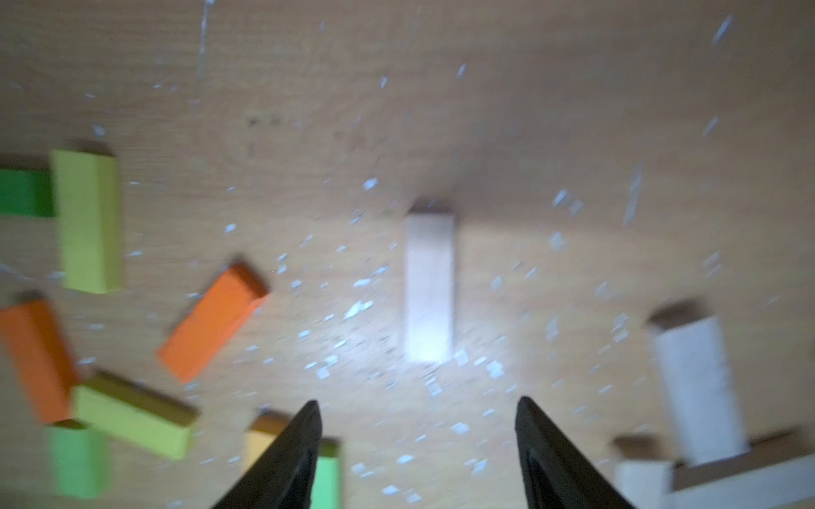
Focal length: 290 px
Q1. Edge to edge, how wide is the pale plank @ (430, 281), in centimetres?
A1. Roughly 3 centimetres

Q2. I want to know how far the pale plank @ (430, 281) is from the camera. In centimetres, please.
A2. Roughly 18 centimetres

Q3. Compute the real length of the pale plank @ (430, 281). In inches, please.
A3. Roughly 4 inches

